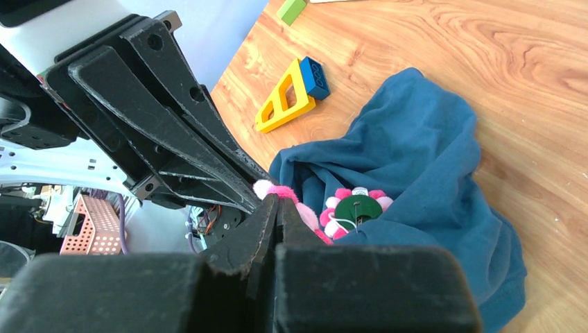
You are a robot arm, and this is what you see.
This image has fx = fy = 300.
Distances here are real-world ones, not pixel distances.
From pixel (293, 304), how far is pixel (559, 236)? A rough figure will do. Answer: ~30 cm
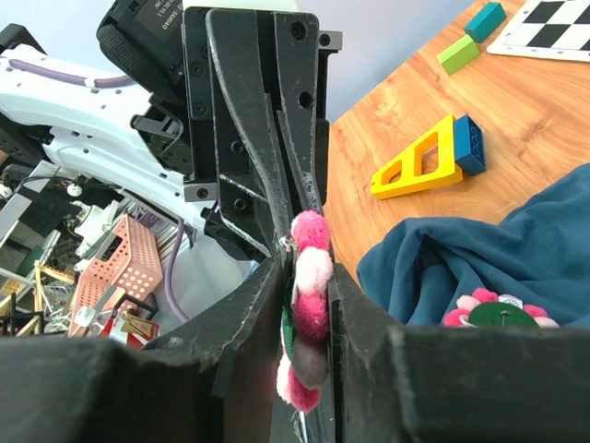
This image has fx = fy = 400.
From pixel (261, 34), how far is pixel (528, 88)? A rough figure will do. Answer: ~39 cm
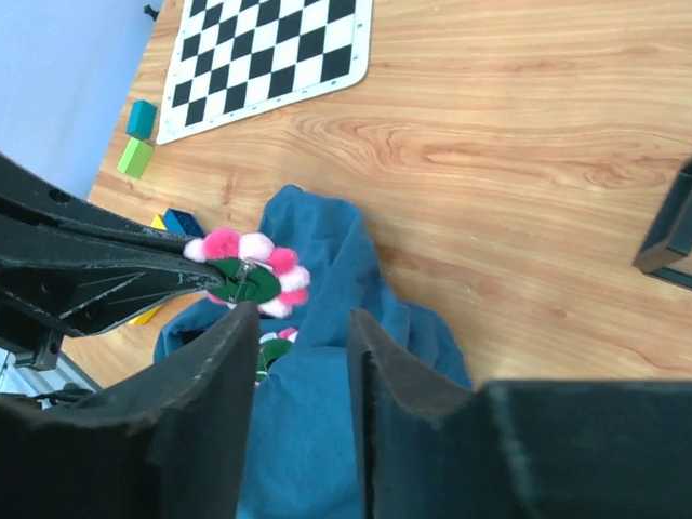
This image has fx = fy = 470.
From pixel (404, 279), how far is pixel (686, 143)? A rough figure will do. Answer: ~21 cm
